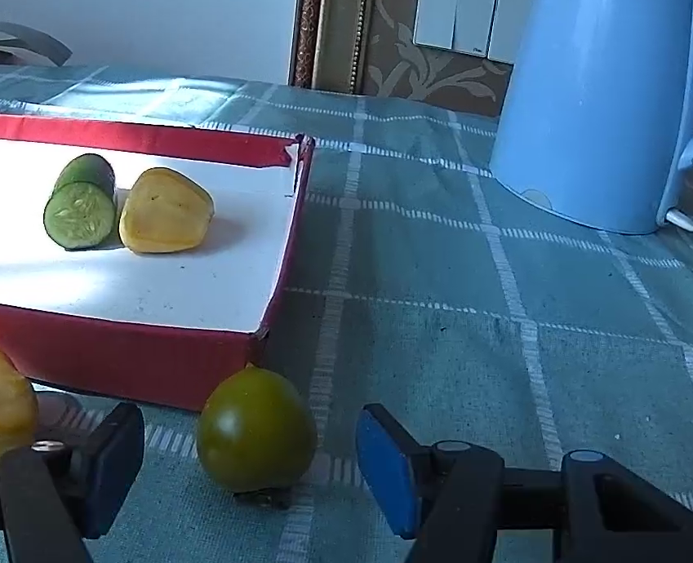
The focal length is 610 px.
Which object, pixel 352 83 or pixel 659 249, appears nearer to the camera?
pixel 659 249

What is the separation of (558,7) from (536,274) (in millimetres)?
201

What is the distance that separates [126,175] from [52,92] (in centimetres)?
25.2

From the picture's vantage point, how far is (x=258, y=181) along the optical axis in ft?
1.126

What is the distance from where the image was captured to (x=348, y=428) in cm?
20.5

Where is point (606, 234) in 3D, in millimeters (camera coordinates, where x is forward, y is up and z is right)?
(400, 31, 183)

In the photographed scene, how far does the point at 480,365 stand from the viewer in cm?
24.7

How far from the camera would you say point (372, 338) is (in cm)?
25.2

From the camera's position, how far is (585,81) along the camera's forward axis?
381 millimetres

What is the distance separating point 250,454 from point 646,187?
356mm

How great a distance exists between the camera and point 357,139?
478 mm

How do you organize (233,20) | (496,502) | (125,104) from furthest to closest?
(233,20) → (125,104) → (496,502)

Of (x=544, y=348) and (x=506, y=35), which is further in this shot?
(x=506, y=35)

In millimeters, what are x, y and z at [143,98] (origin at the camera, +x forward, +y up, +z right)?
(513, 167, -180)

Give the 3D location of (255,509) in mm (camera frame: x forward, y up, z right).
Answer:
(169, -67, -25)

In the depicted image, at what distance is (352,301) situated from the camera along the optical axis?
0.275m

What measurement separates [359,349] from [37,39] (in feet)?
1.765

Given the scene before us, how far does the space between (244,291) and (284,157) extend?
11.1 cm

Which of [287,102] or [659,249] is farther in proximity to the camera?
[287,102]

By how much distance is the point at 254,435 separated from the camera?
0.525 feet

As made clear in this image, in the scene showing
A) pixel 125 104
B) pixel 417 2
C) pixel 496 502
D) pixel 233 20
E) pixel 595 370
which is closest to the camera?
pixel 496 502

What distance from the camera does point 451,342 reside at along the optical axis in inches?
10.18

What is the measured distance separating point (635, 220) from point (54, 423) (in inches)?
15.34
